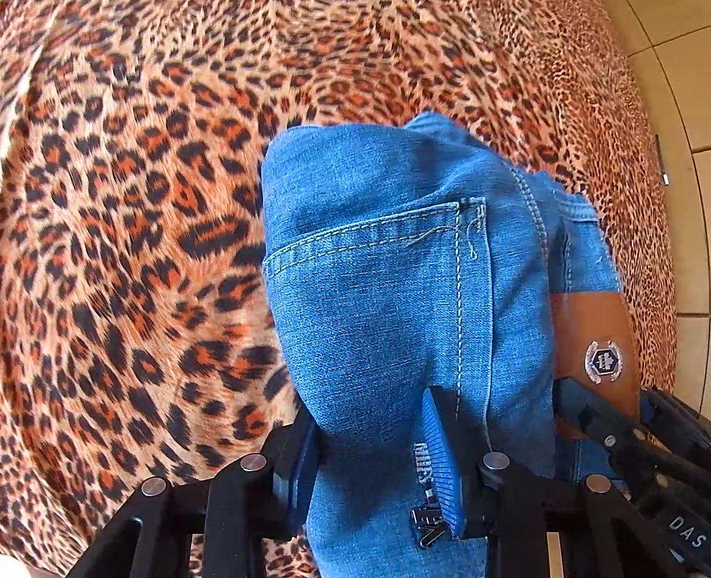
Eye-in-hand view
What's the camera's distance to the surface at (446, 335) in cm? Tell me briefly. Depth: 11.3 centimetres.
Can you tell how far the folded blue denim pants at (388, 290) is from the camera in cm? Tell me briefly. Around 11.0 centimetres.
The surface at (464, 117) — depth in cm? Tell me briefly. It's roughly 20.1 centimetres from the lens.
